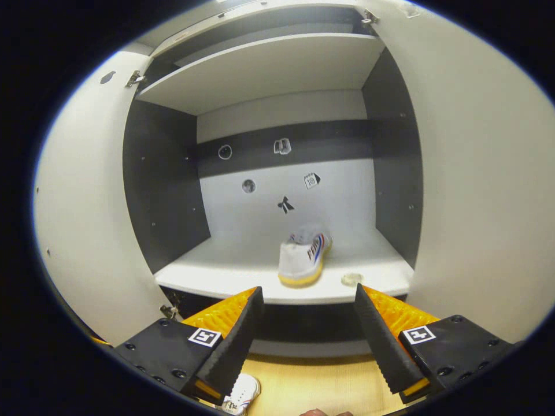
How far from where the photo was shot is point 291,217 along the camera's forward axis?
0.492 meters

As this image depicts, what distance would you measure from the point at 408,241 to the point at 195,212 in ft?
1.691

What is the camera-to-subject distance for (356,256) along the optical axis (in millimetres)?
298

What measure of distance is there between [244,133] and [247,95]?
12.4cm

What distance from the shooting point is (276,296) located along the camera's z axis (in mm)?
223

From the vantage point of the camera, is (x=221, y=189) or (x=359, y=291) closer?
(x=359, y=291)

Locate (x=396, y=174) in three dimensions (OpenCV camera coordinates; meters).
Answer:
(0.205, -0.068, 0.270)

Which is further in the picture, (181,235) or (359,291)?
(181,235)

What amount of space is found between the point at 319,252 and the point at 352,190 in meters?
0.251

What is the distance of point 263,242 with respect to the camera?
451 mm

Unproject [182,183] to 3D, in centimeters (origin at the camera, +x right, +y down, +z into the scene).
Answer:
(-25.7, -7.4, 44.5)

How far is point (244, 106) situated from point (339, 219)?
45.0cm

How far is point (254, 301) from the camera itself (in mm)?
118

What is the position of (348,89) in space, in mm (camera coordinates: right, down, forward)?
(175, -368, 376)

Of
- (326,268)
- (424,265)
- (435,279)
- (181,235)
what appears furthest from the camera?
(181,235)

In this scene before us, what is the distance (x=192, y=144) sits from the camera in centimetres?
48.1

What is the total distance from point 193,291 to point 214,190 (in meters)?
0.340

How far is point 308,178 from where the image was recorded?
460 millimetres

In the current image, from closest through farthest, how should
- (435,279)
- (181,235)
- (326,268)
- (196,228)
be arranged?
(435,279) < (326,268) < (181,235) < (196,228)

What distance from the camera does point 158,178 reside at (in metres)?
0.356

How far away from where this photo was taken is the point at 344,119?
0.403 meters

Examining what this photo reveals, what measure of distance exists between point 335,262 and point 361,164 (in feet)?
0.948

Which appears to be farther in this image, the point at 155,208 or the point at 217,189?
the point at 217,189
